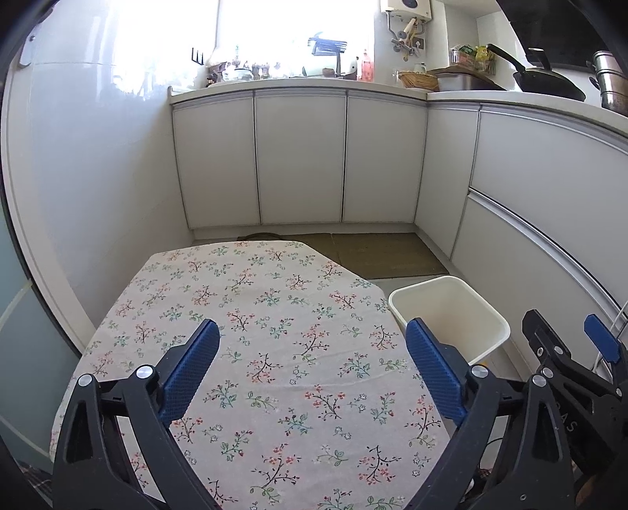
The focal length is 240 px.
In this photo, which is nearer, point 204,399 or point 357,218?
point 204,399

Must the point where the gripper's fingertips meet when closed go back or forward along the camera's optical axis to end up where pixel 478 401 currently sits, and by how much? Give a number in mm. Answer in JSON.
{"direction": "back", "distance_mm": 80}

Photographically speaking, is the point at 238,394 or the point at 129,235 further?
the point at 129,235

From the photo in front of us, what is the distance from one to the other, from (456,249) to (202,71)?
67.69 inches

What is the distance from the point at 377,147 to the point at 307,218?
494 mm

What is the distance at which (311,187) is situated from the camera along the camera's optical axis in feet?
3.658

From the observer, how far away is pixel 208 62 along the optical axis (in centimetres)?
109.5

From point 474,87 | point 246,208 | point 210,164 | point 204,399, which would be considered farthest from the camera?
point 246,208

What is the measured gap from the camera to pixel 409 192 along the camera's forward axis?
1156 mm

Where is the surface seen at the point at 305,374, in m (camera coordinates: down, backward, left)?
(0.174, -0.331, 0.013)

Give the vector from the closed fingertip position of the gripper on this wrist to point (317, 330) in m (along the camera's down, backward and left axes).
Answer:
(0.092, -0.275, -0.007)

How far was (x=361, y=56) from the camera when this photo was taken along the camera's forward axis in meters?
1.209

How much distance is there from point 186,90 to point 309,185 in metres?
0.860

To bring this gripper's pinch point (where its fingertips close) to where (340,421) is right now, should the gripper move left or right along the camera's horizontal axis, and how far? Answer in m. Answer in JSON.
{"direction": "right", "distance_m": 0.035}

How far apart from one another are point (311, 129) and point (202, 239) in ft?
2.651

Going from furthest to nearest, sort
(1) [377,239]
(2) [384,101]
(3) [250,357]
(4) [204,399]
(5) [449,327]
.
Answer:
(1) [377,239]
(2) [384,101]
(5) [449,327]
(3) [250,357]
(4) [204,399]

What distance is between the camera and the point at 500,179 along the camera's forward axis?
0.575 metres

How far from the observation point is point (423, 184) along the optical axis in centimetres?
110.0

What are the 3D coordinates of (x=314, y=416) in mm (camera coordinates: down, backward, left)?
(211, -272, -2)

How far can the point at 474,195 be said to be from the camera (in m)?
0.724

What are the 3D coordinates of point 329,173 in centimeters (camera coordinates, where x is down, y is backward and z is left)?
(-38.7, -108.4, -7.5)

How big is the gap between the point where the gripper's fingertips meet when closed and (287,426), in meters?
0.226

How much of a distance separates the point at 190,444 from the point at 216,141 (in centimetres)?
110.3

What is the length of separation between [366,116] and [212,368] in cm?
109.1

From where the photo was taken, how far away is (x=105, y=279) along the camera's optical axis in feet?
1.735

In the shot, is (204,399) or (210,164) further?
(210,164)

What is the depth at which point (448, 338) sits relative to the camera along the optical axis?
21.86 inches
